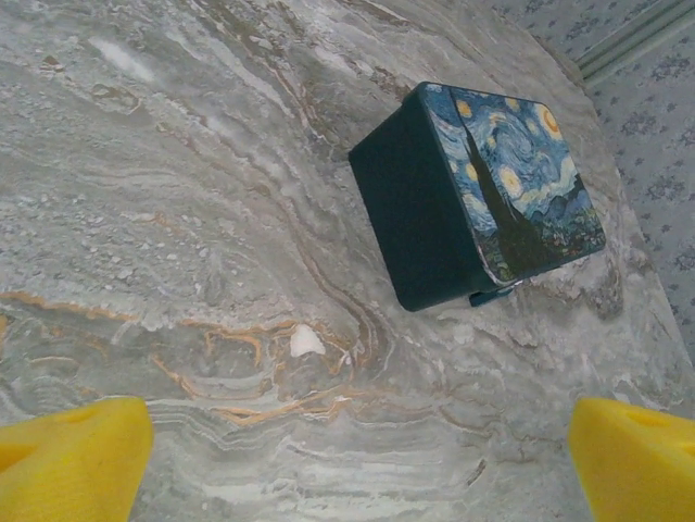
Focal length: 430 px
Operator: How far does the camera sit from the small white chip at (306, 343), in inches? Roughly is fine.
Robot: The depth is 9 in.
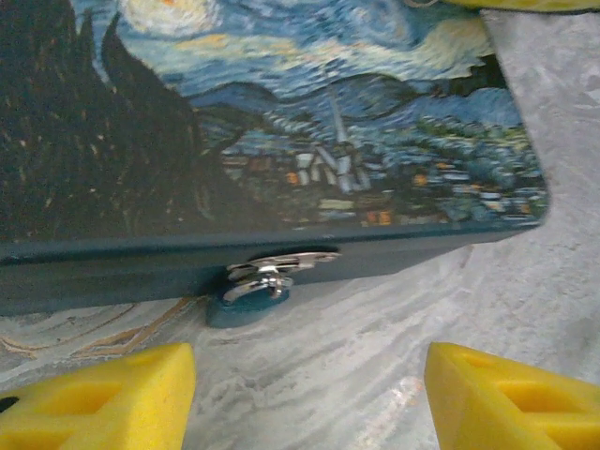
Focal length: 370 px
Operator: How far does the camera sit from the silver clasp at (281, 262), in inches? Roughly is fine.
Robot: The depth is 4 in.
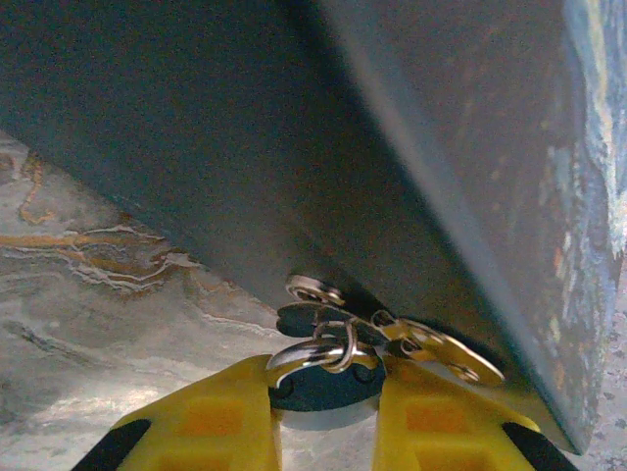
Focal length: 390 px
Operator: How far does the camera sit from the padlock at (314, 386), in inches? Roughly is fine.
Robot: The depth is 3 in.
